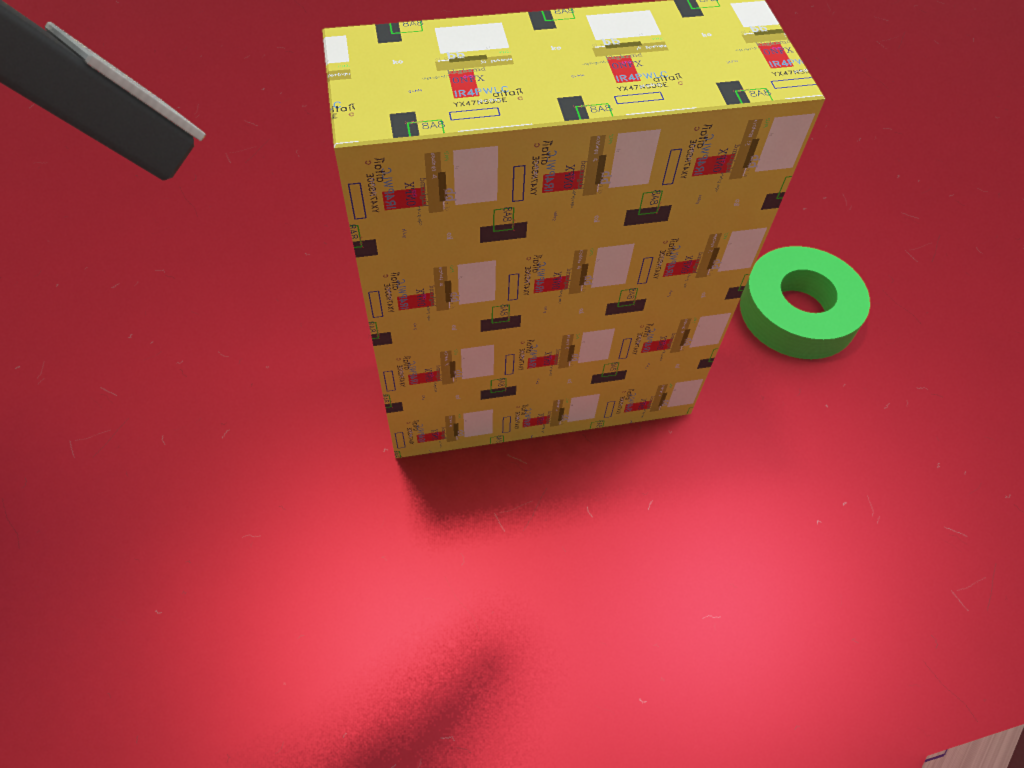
Distance of the spot at (844,298) from the lens? Report lengths in mm.
Answer:
448 mm
Which is closer: the spot at (482,438), the box at (559,206)?
Answer:
the box at (559,206)
depth of the spot at (803,379) relative to the spot at (677,338), how much more
Report lengths in mm.
Answer:
79 mm
the depth at the spot at (819,292)? Report lengths in mm.
Answer:
467 mm
What distance is the spot at (338,253) from the camera at? Report lengths in mm.
Answer:
480 mm
